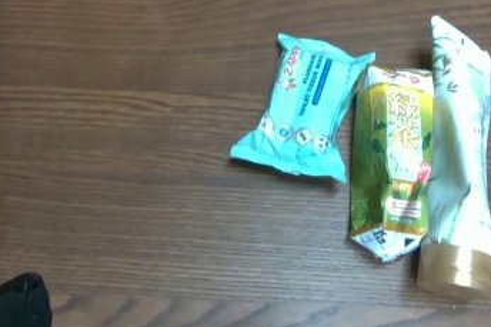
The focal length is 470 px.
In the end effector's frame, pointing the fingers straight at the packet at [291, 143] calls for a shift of 4 millimeters right and 83 millimeters down.
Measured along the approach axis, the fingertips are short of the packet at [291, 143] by 234 millimeters.
